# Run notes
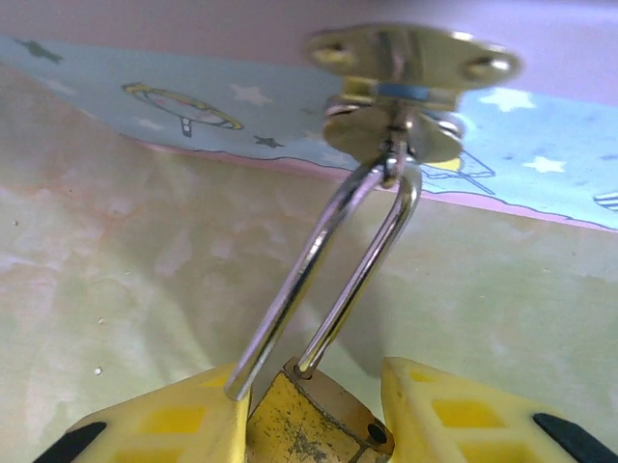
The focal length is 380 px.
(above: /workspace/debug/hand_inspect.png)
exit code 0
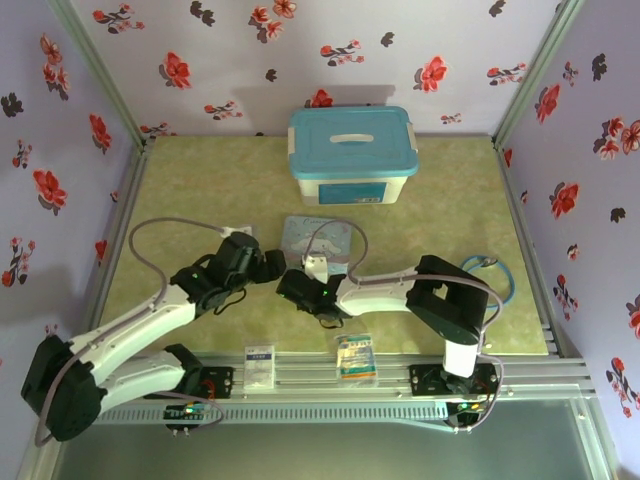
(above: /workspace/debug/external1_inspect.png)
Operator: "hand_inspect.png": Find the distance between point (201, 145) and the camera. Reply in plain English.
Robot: Judging by eye, point (201, 145) is 10.0 centimetres from the camera.
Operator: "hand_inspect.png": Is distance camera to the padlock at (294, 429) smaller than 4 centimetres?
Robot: no
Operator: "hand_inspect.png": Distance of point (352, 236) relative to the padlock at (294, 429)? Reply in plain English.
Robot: Going straight from the padlock at (294, 429) to point (352, 236) covers 4.9 centimetres.
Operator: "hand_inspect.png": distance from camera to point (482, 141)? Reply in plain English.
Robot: The camera sees point (482, 141) at a depth of 6.1 centimetres.
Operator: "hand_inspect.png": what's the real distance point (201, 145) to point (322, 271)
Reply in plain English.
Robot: The distance from point (201, 145) to point (322, 271) is 4.7 centimetres.
